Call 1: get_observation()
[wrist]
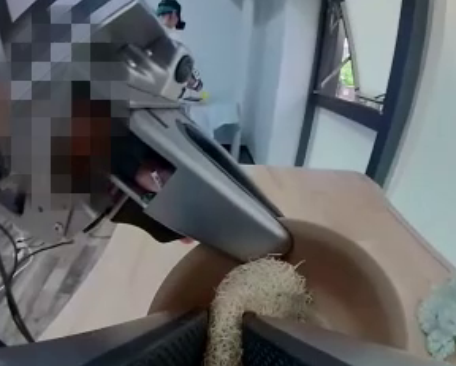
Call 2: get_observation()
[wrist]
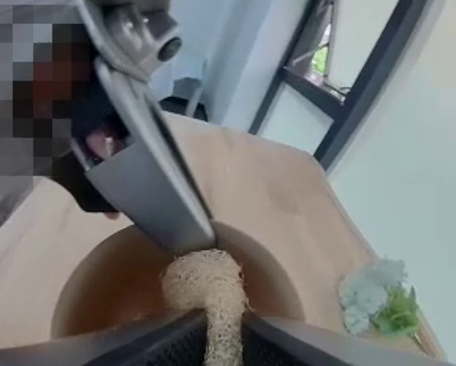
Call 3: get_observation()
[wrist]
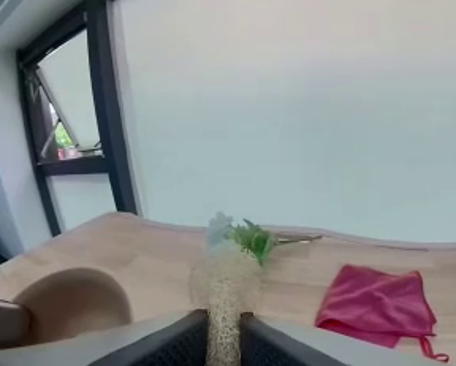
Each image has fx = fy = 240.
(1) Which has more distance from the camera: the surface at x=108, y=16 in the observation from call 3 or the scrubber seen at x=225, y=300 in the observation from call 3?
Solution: surface at x=108, y=16 in the observation from call 3
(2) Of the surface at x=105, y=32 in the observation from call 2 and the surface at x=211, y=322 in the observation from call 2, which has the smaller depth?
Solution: surface at x=105, y=32 in the observation from call 2
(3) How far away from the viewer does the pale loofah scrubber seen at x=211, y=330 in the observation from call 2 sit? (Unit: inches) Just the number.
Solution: 4.0
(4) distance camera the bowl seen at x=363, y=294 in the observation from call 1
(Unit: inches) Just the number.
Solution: 4.4
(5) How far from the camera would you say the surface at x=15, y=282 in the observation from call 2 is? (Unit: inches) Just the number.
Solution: 7.9
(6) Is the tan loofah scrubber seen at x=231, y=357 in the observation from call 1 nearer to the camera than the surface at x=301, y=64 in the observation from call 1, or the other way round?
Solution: tan loofah scrubber seen at x=231, y=357 in the observation from call 1
